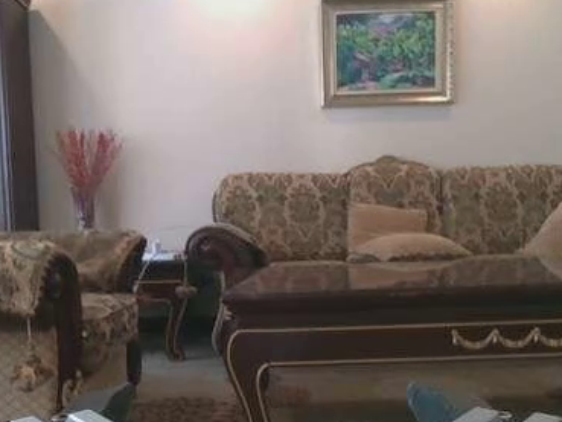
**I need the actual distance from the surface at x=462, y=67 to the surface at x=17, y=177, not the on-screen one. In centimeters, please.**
roughly 276.4 cm

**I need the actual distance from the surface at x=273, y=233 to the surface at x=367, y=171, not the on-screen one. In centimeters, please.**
roughly 67.8 cm

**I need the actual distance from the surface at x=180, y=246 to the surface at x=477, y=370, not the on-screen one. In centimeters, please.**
roughly 190.5 cm

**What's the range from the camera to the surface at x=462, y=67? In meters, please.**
The depth is 3.846 m.

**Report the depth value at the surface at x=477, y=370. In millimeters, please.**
The surface at x=477, y=370 sits about 2662 mm away.

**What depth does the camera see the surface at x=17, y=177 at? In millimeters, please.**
3429 mm or so.

